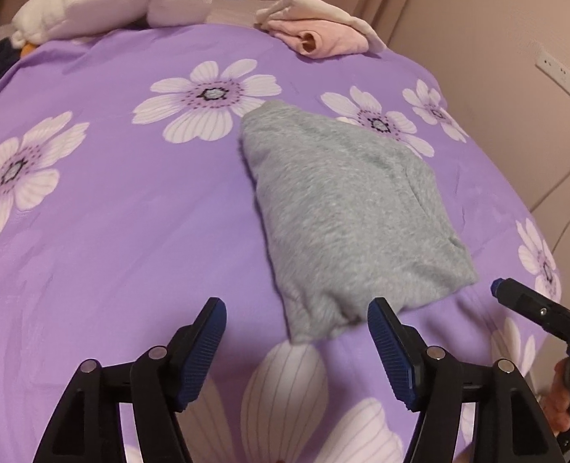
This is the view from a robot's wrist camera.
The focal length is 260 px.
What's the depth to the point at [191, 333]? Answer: 8.6 centimetres
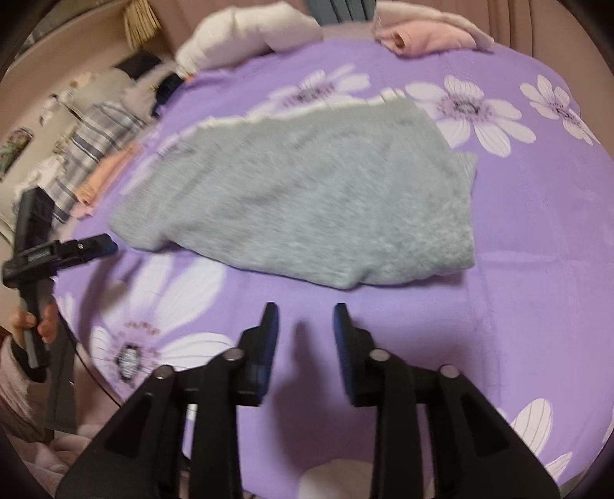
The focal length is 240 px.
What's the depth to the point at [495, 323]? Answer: 10.4 centimetres
